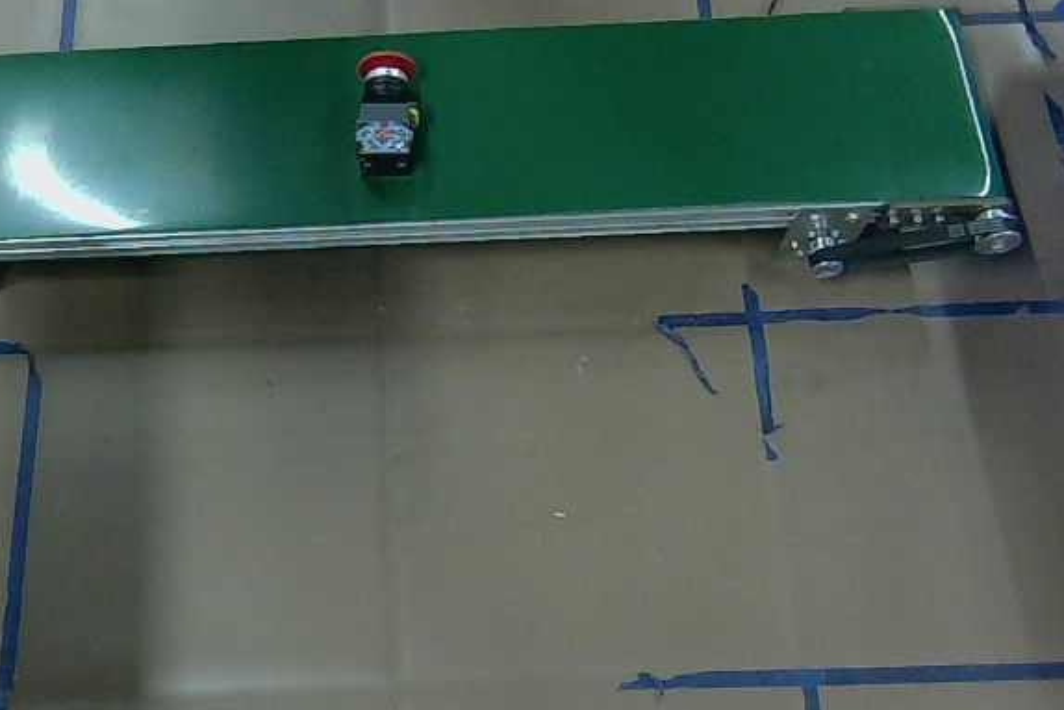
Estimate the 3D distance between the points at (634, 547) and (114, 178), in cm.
41.7
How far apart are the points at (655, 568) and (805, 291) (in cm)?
22.2
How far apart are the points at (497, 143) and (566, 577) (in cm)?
28.8
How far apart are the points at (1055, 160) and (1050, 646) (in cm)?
34.7
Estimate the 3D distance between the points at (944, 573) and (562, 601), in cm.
23.5
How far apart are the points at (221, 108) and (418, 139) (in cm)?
14.0
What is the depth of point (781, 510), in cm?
82.2
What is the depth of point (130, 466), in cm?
85.7
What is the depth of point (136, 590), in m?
0.823
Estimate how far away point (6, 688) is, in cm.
79.8
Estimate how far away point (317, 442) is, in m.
0.858
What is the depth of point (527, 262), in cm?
90.1
